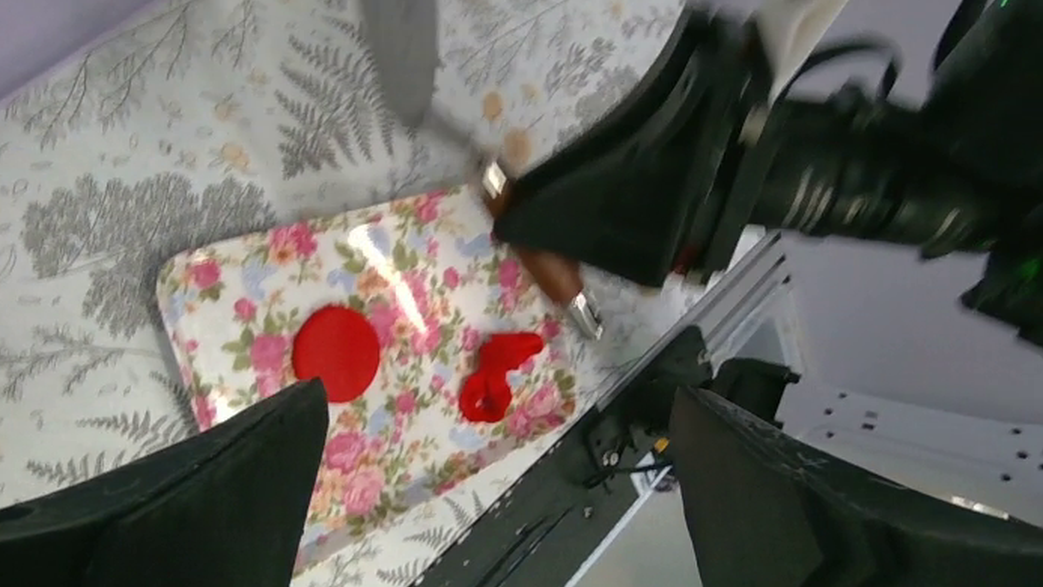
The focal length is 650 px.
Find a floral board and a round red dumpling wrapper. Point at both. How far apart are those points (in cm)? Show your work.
Floral board: pixel (404, 261), depth ≈ 46.5 cm
Round red dumpling wrapper: pixel (337, 342), depth ≈ 42.9 cm
Offset in the image plane ≈ 6.9 cm
Depth offset = 46.5 - 42.9 = 3.6 cm
Distance = √(offset in the image plane² + depth offset²) = √(6.9² + 3.6²) = 7.8 cm
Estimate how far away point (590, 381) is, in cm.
59.9
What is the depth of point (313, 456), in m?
0.140
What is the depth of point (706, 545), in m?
0.123
